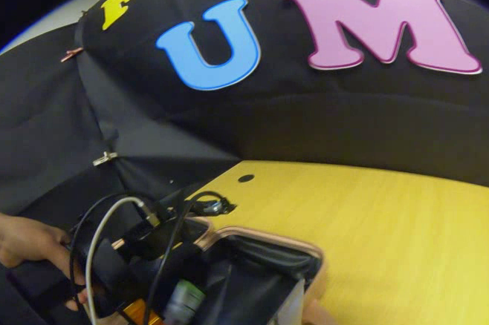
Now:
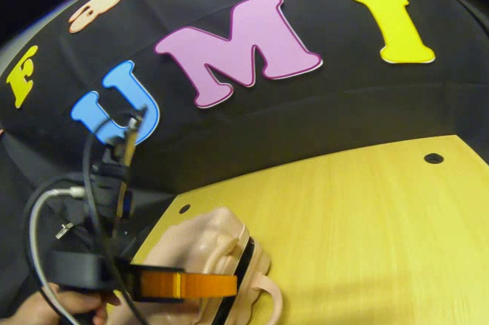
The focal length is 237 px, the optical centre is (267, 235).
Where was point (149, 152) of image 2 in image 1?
[230, 101]
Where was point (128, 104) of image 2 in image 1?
[225, 42]
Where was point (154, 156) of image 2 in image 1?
[233, 108]
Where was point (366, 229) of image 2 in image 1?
[466, 295]
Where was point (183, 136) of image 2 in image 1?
[280, 94]
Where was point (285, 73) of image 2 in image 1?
[435, 64]
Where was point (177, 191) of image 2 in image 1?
[244, 155]
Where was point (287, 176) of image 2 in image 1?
[385, 184]
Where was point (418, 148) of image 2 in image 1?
out of view
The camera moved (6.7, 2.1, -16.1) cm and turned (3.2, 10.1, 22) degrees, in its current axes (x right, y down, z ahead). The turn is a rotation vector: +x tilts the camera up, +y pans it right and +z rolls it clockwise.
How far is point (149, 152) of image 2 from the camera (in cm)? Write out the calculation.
Match in image 1: (230, 101)
Lens distortion: too large to triangulate
Estimated depth ~ 73.8 cm
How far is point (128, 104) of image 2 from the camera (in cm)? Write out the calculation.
Match in image 1: (225, 42)
Lens distortion: too large to triangulate
Estimated depth ~ 55.2 cm
